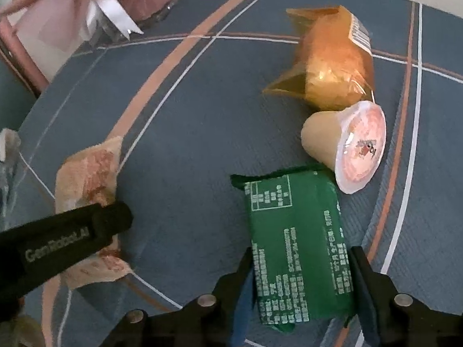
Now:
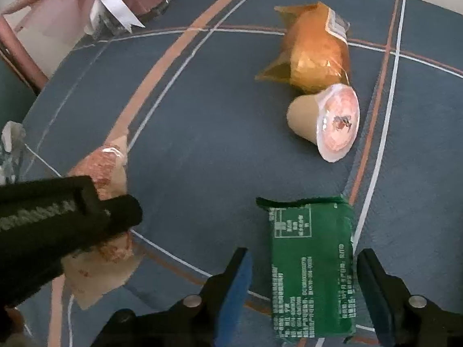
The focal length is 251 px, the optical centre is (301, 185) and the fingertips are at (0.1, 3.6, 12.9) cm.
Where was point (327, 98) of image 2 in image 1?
[351, 118]
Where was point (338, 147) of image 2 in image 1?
[358, 176]
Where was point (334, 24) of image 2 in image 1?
[357, 32]
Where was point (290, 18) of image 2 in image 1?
[305, 24]
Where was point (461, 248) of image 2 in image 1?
out of view
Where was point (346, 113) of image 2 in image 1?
[371, 137]
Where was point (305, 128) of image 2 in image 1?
[319, 149]
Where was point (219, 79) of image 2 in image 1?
[221, 91]
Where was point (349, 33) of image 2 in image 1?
[371, 44]
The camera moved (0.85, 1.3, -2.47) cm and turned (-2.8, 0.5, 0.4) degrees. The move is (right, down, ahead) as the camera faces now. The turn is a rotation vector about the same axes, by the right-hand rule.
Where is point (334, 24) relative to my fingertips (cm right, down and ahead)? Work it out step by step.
Match in image 1: (357, 32)
Lens distortion: too large to triangulate
Depth by eye ≈ 16.4 cm
Right of the camera ≈ 2.5 cm
Down from the camera ≈ -12.5 cm
From the fingertips = (right, down, depth) − fingertips = (2.5, -12.5, 16.4) − (0.1, 3.6, 12.9) = (2.4, -16.1, 3.5) cm
Would closing now pinch that exact spot? no
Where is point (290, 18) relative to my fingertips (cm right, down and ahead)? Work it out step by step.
Match in image 1: (305, 24)
Lens distortion: too large to triangulate
Depth by eye ≈ 18.8 cm
Right of the camera ≈ -1.0 cm
Down from the camera ≈ -15.0 cm
From the fingertips = (right, down, depth) − fingertips = (-1.0, -15.0, 18.8) − (0.1, 3.6, 12.9) = (-1.1, -18.6, 5.9) cm
Would closing now pinch that exact spot? no
